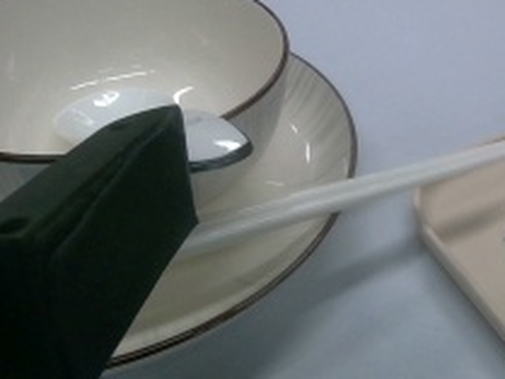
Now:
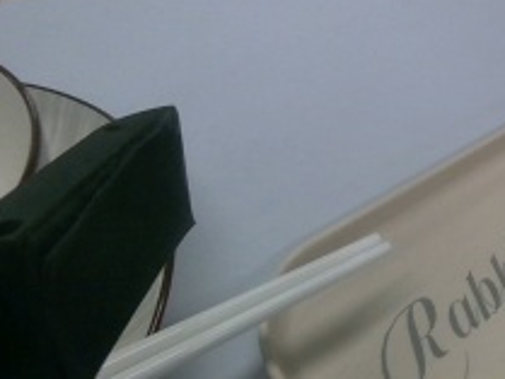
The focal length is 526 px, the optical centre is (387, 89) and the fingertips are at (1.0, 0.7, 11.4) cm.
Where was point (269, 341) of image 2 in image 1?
[420, 213]
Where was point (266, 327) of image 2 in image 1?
[418, 200]
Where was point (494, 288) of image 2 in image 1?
out of view
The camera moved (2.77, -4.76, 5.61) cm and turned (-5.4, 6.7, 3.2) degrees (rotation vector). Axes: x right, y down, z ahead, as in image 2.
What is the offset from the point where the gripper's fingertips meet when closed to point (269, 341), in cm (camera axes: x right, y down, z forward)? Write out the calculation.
Same point in image 1: (420, 213)
Lens distortion: small
Corrected for the turn = (420, 213) rotated by (5.4, -6.7, -3.2) degrees = (364, 161)
Shift in y = 161 − 341 = -180 px
Pixels from centre = 161 − 89 = 72 px
Depth = (focal length × move down − pixels from centre × move ahead) ÷ shift = (526 × (-4.76) − 72 × 5.61) ÷ (-180) = (-2503.76 − 403.92) ÷ (-180) = -2907.68 ÷ (-180) = 16.2 cm
Right of the camera = (x − centre x) × depth ÷ focal length = (269 − 387) × 16.2 ÷ 526 = -3.6 cm
Down from the camera = (y − centre y) × depth ÷ focal length = (341 − 89) × 16.2 ÷ 526 = 7.8 cm
From the fingertips = (right, down, depth) − fingertips = (-3.6, 7.8, 16.2) − (1.0, 0.7, 11.4) = (-4.6, 7.1, 4.8) cm
Would the fingertips close on that exact spot? no
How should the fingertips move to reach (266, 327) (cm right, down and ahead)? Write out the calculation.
Same point in image 1: (418, 200)
Lens distortion: small
Corrected for the turn = (418, 200) rotated by (5.4, -6.7, -3.2) degrees = (361, 149)
Shift in y = 149 − 327 = -178 px
Pixels from centre = 149 − 89 = 60 px
Depth = (focal length × move down − pixels from centre × move ahead) ÷ shift = (526 × (-4.76) − 60 × 5.61) ÷ (-178) = (-2503.76 − 336.6) ÷ (-178) = -2840.36 ÷ (-178) = 16.0 cm
Right of the camera = (x − centre x) × depth ÷ focal length = (266 − 387) × 16.0 ÷ 526 = -3.7 cm
Down from the camera = (y − centre y) × depth ÷ focal length = (327 − 89) × 16.0 ÷ 526 = 7.2 cm
From the fingertips = (right, down, depth) − fingertips = (-3.7, 7.2, 16.0) − (1.0, 0.7, 11.4) = (-4.7, 6.5, 4.6) cm
Would the fingertips close on that exact spot? no
